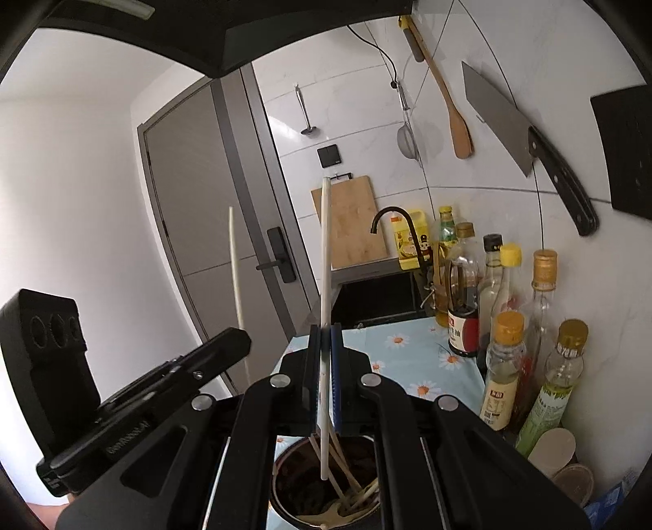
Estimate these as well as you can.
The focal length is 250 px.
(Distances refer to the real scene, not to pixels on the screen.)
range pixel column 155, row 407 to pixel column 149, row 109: 1.819 m
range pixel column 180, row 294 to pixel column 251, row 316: 0.539 m
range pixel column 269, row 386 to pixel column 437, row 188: 0.886 m
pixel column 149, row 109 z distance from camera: 1.074 m
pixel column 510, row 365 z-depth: 0.199 m
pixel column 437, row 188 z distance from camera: 0.783 m
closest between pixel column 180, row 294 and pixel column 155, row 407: pixel column 155, row 407
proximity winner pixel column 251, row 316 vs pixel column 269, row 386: pixel column 269, row 386
